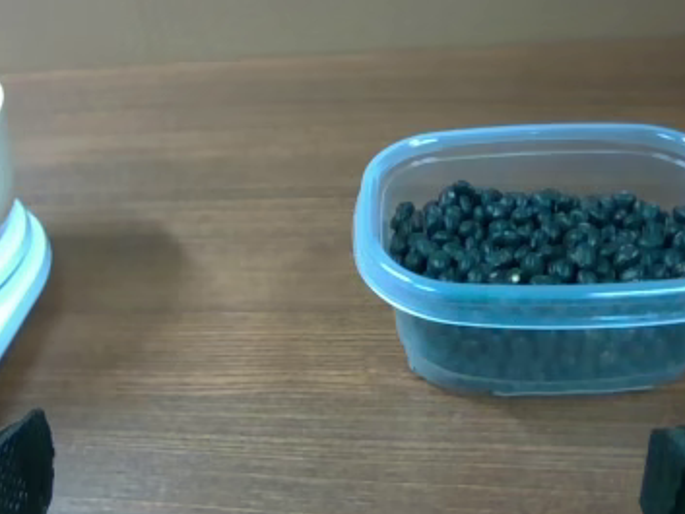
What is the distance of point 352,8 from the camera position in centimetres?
54.8

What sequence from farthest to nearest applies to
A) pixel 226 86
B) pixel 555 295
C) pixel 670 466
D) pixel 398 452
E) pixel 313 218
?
pixel 226 86, pixel 313 218, pixel 398 452, pixel 555 295, pixel 670 466

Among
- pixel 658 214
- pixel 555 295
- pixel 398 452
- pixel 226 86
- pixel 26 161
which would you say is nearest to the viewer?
pixel 555 295

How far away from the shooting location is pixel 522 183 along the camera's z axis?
0.302 m

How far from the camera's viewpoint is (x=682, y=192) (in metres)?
0.282

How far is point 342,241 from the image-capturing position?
0.361m

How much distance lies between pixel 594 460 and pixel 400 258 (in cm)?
11.0

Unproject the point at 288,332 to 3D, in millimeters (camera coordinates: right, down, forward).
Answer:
(-26, 36, 309)

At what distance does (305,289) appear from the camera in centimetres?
33.2

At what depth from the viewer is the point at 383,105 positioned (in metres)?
0.484

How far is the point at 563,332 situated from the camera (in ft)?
0.749

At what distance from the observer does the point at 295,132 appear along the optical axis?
0.463 meters

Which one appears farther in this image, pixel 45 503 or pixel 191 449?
pixel 191 449

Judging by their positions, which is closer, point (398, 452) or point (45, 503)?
point (45, 503)

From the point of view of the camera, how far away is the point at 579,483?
0.237 metres

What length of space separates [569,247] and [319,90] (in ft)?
1.009

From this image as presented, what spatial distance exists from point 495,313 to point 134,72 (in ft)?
1.558

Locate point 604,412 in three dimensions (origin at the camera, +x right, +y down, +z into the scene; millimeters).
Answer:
(108, 64, 259)

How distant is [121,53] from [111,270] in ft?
1.031

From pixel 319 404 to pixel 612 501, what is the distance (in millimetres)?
120

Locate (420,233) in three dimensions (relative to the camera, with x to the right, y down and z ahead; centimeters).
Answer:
(3.5, -1.1, 28.1)

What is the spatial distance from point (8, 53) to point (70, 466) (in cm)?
47.9

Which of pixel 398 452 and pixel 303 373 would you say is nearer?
pixel 398 452
